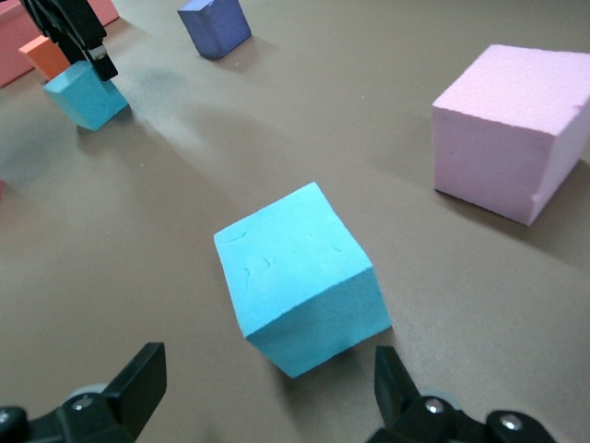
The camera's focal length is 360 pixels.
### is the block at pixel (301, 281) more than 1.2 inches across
yes

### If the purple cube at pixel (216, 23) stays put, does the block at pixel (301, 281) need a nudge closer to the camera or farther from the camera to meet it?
farther

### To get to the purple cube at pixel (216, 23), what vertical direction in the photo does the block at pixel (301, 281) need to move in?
up

